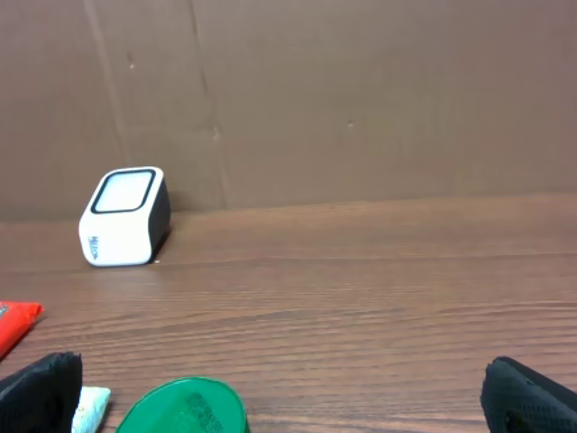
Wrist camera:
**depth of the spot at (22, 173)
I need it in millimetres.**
669 millimetres

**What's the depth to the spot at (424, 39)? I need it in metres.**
0.528 metres

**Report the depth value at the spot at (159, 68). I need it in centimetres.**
57.6 centimetres

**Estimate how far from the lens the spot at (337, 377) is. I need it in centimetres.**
32.6 centimetres

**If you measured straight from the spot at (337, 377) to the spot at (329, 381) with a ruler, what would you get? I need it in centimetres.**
0.7 centimetres

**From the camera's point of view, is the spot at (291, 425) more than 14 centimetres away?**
yes

